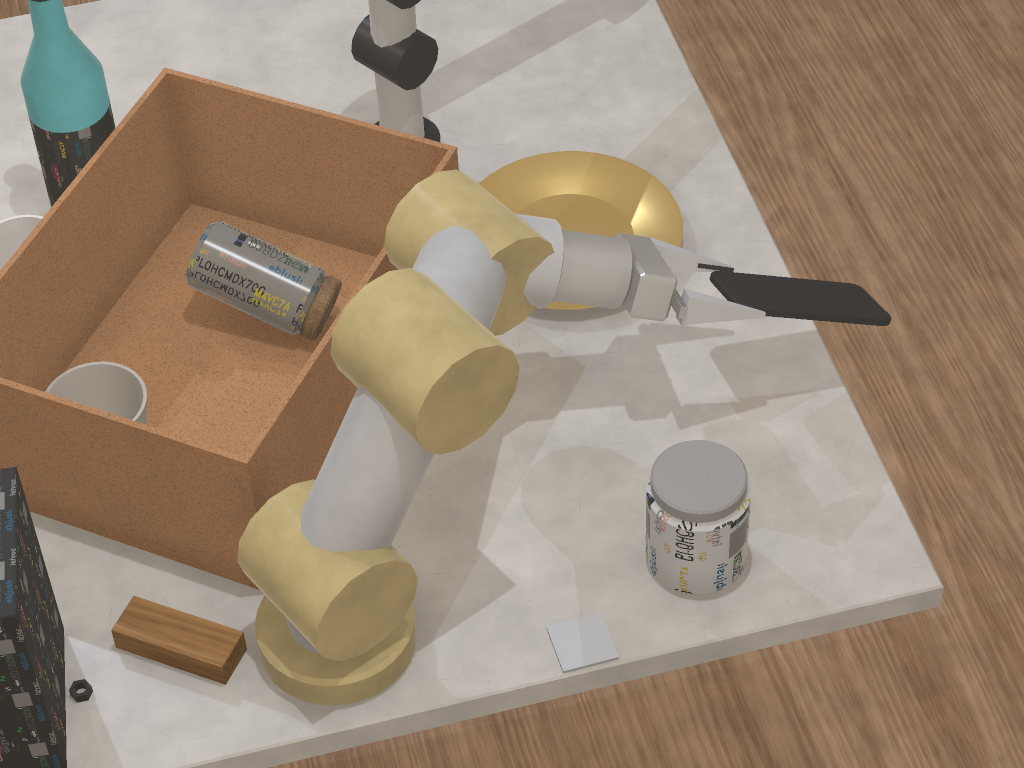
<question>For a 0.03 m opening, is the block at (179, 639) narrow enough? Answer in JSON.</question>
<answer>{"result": false}</answer>
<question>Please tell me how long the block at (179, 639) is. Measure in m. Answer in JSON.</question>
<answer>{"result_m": 0.11}</answer>
